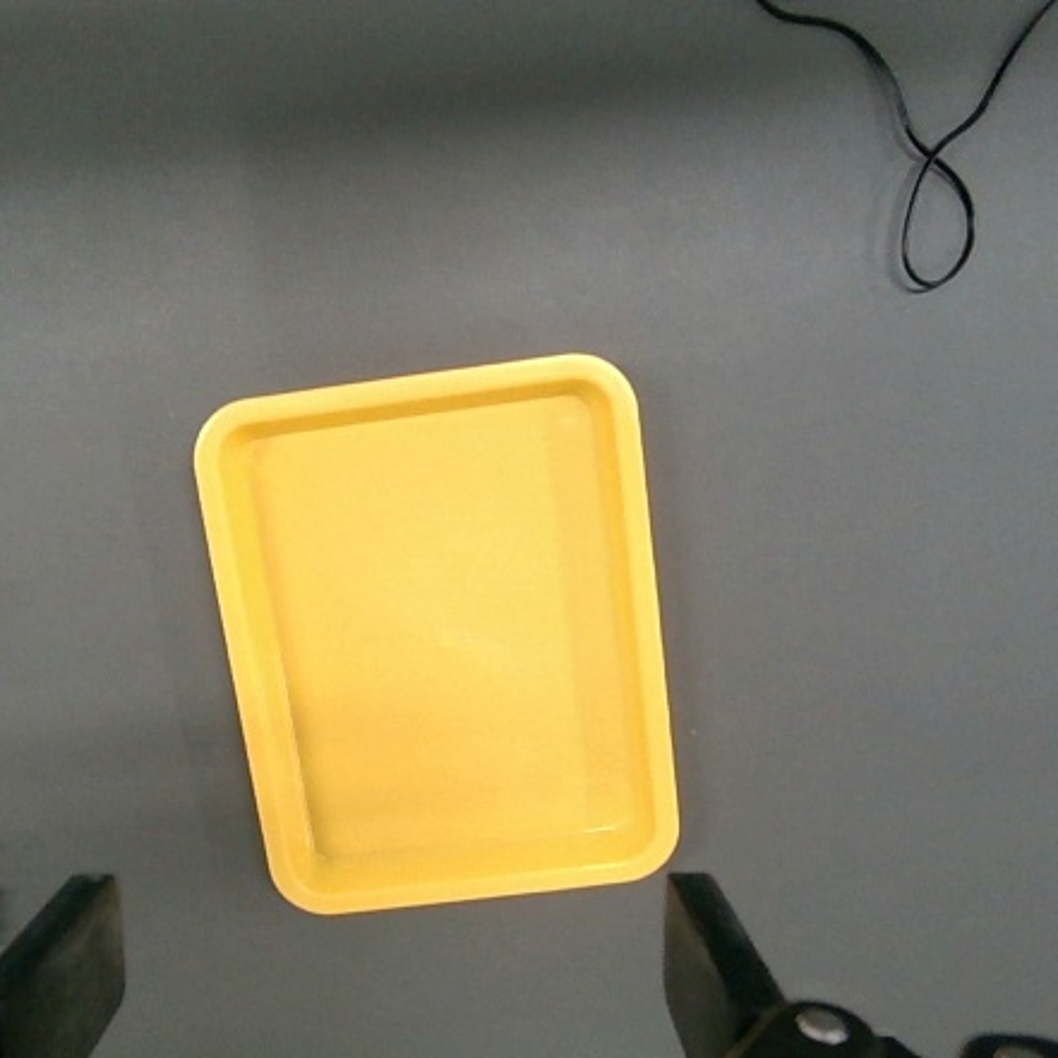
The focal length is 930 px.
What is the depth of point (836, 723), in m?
0.601
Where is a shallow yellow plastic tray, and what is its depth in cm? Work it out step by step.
Pixel: (622, 459)
Edges: (408, 376), (474, 900)
Size in pixels = sqrt((474 - 408)^2 + (900 - 376)^2) = 528 px
Real size ≈ 33.9 cm
Depth = focal length * real size / size in pixels = 930 * 33.9 / 528 = 59.7 cm
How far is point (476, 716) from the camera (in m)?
0.607
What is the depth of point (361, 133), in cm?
54.9
